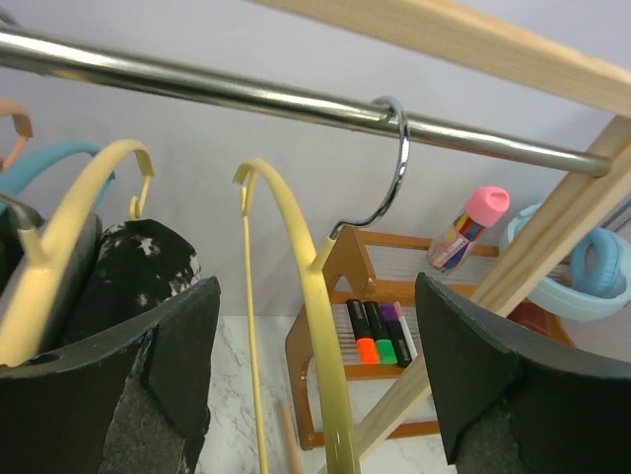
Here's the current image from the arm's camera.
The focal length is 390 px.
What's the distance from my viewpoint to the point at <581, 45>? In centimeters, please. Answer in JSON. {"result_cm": 45.7}
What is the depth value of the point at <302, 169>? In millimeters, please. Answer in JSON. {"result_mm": 517}
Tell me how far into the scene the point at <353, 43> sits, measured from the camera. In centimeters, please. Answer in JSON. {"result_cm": 41.1}
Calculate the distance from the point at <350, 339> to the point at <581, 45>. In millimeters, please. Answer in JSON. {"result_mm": 482}
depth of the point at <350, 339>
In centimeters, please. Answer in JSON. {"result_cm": 58.2}
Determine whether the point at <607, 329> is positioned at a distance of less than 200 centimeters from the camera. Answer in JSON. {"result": true}
